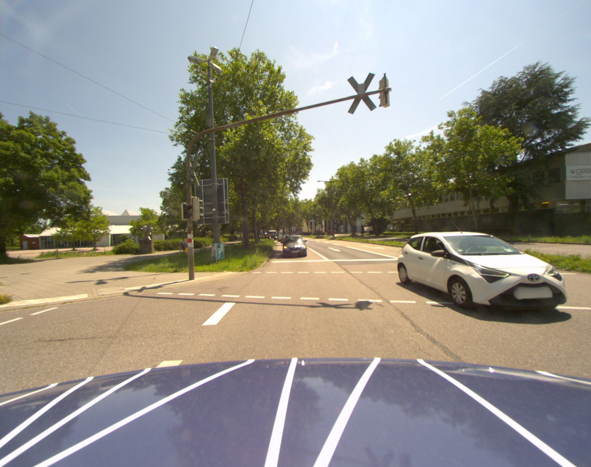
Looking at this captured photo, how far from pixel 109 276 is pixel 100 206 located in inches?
2234

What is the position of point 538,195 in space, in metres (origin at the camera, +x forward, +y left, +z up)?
(23.81, -23.59, 3.65)

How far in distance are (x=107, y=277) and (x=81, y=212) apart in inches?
672

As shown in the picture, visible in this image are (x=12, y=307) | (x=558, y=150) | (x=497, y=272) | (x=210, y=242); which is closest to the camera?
(x=497, y=272)

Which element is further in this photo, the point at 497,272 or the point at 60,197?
the point at 60,197

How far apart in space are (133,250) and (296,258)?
61.7ft

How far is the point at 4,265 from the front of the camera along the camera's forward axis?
56.1 ft

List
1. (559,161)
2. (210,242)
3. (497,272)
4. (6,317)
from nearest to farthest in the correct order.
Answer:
(497,272) → (6,317) → (559,161) → (210,242)

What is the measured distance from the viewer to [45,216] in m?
22.2

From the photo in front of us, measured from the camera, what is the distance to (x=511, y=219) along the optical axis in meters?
31.6

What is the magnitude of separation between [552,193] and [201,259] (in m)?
35.8

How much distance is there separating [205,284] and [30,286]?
722 centimetres

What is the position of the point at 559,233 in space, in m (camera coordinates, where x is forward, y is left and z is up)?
(26.28, -28.36, 0.00)

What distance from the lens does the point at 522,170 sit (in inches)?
995

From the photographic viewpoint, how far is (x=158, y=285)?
8808 mm

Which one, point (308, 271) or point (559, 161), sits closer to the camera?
point (308, 271)

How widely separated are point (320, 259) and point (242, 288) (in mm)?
8693

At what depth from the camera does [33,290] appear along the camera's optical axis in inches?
338

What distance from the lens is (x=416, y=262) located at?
20.3ft

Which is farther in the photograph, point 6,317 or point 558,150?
point 558,150

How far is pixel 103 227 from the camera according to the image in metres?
52.7

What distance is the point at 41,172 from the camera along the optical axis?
1923cm

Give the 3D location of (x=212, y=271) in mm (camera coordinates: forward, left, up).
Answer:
(11551, 3931, -1808)
